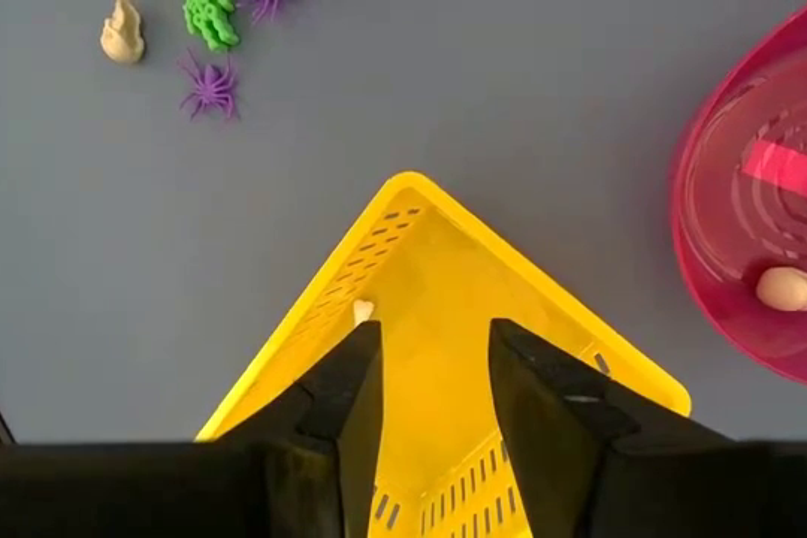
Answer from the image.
- With pixel columns counted from the left edge, is the skull near x=788, y=289's column minus the centre column positive or negative?
- Positive
- Does the right half of the photo contain more or less of the pink bowl near x=749, y=299 than the left half?
- More
